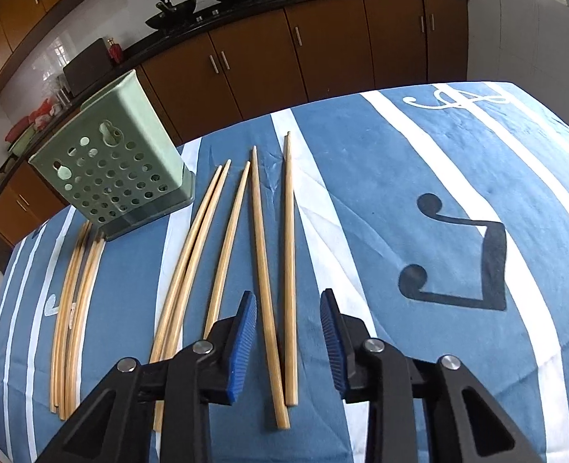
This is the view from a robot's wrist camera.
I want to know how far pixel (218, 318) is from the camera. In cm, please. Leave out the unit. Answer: 17.3
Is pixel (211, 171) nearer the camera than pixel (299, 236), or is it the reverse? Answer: pixel (299, 236)
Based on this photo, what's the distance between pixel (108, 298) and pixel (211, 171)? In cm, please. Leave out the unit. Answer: 18.1
